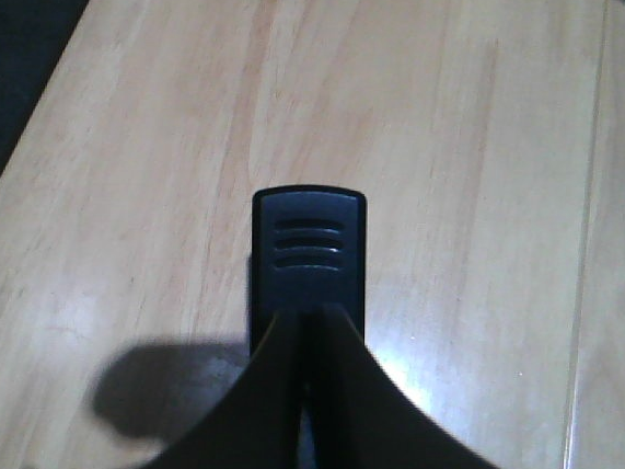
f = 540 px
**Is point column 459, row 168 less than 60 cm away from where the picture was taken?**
Yes.

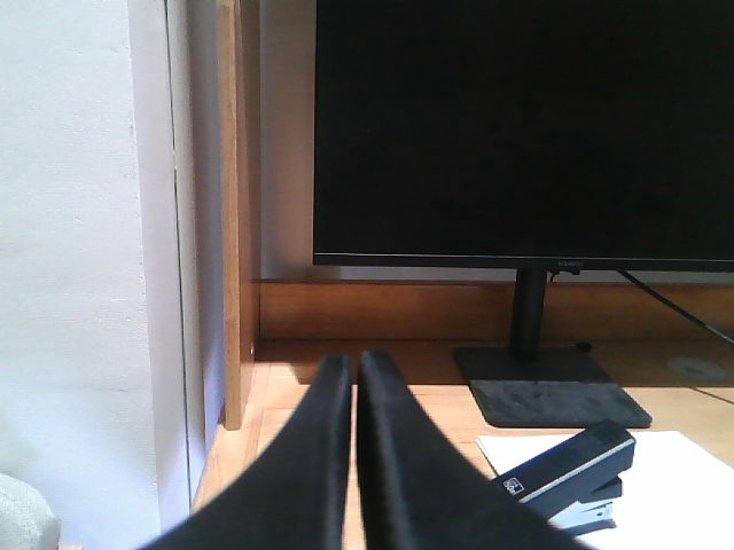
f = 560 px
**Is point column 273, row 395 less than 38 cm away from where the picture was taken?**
No.

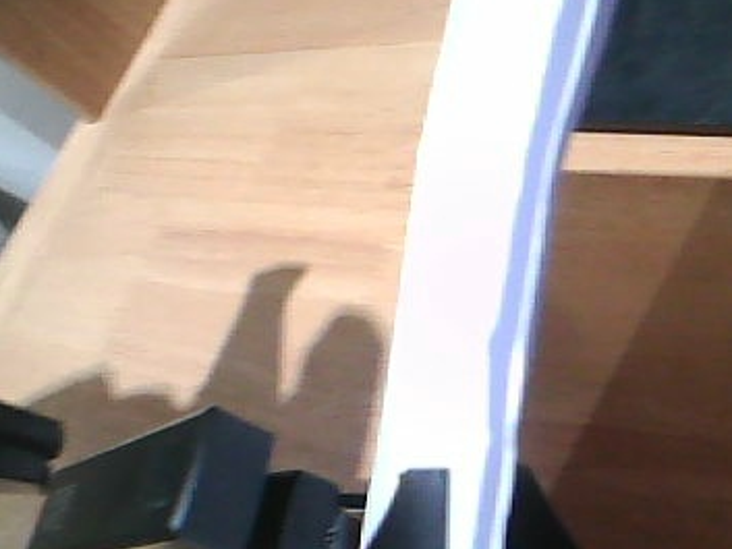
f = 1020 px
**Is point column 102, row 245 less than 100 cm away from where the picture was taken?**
Yes.

